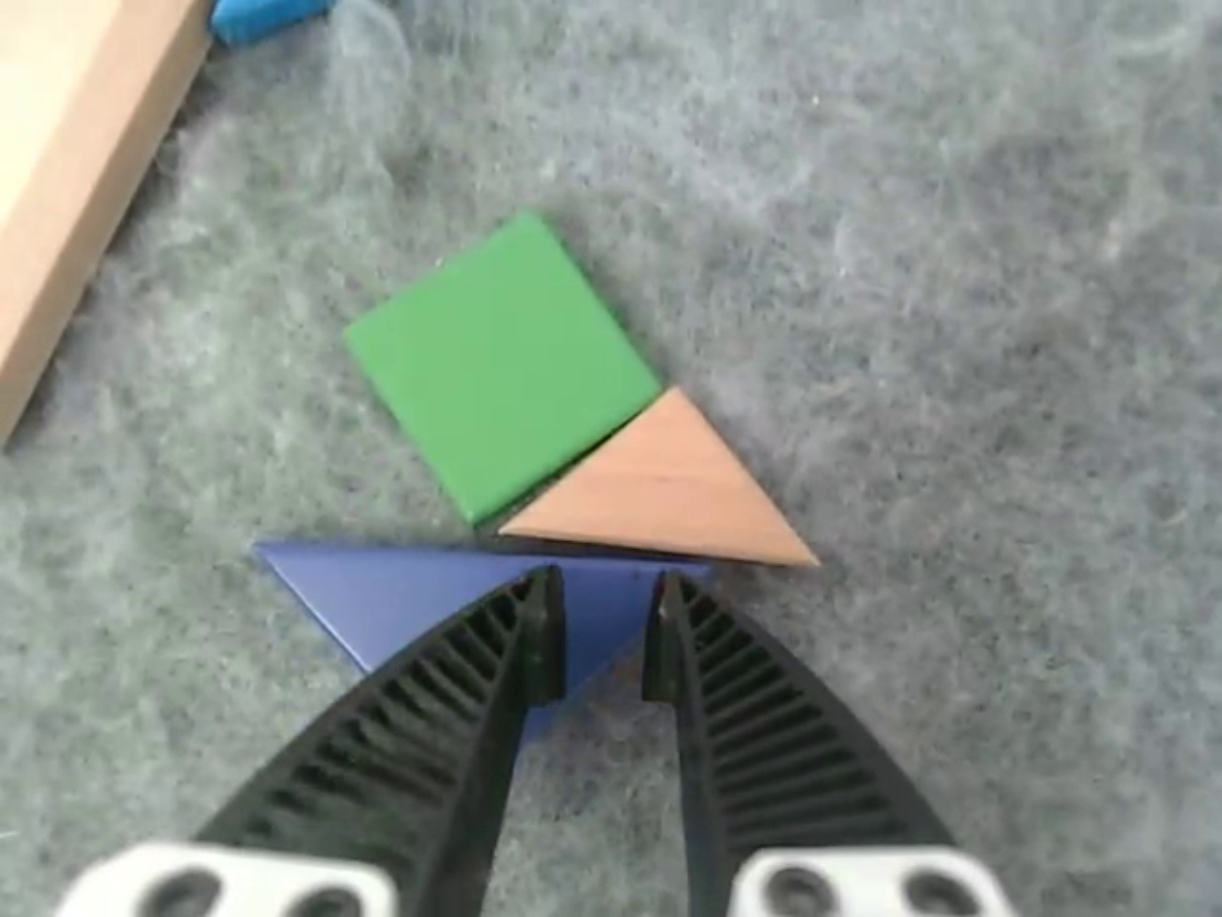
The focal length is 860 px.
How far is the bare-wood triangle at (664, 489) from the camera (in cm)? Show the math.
True size: about 2.5 cm
Opposite edges: (658, 550), (676, 389)
Size in pixels = sqrt((676 - 658)^2 + (550 - 389)^2) = 162 px
Depth = focal length * true size / size in pixels = 860 * 2.5 / 162 = 13.3 cm
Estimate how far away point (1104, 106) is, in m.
0.15
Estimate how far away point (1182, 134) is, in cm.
14.7
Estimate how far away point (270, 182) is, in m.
0.14
